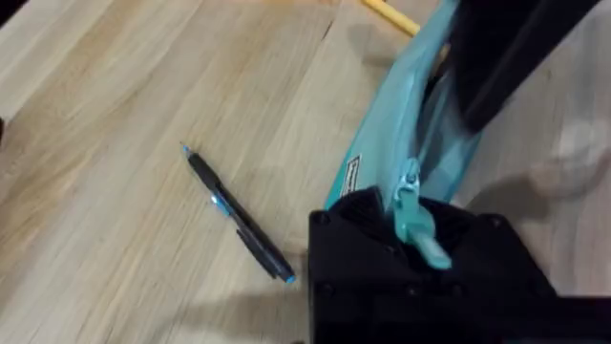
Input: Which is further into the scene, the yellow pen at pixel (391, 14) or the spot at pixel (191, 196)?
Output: yellow pen at pixel (391, 14)
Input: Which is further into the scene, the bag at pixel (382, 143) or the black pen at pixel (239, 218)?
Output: black pen
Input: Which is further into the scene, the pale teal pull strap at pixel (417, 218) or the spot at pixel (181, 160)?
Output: spot at pixel (181, 160)
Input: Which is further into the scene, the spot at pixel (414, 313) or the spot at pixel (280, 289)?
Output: spot at pixel (280, 289)
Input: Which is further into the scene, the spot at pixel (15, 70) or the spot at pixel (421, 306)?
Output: spot at pixel (15, 70)
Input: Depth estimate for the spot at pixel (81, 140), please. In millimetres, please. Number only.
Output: 306
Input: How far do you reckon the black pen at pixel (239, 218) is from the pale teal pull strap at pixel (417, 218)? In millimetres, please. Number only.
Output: 144
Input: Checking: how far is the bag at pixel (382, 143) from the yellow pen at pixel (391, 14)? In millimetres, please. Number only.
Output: 211
